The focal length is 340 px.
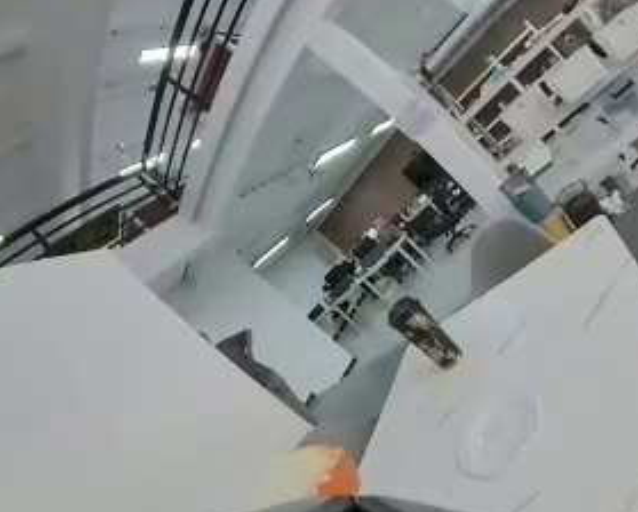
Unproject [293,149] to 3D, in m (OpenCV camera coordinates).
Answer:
(-0.336, -1.408, 4.628)

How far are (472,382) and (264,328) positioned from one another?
453.5 cm

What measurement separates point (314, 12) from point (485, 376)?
2.65m

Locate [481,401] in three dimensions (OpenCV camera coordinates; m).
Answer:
(0.300, 0.259, 0.554)

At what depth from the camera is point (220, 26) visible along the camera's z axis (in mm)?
2989

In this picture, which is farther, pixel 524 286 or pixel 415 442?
pixel 524 286

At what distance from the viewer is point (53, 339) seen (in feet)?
3.92

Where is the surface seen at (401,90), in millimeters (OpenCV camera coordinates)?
(533, -1138, 2281)

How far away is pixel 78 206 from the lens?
12.116ft

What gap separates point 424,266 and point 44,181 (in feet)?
19.75

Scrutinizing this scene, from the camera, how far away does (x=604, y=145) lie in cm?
200.1

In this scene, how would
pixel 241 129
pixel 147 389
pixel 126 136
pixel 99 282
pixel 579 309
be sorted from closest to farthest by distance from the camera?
pixel 579 309, pixel 147 389, pixel 99 282, pixel 241 129, pixel 126 136

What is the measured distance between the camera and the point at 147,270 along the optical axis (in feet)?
11.01

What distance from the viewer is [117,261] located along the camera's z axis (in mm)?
1677

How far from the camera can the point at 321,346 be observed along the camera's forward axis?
5144 mm

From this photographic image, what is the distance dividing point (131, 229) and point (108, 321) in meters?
3.03

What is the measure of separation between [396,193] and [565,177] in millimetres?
3620

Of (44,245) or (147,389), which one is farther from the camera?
(44,245)

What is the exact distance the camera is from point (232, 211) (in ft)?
13.94

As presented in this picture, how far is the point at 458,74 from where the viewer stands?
216.34 inches

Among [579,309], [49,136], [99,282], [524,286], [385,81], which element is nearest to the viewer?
[579,309]

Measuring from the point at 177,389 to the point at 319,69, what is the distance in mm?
2991

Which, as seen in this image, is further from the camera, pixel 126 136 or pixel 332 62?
pixel 126 136
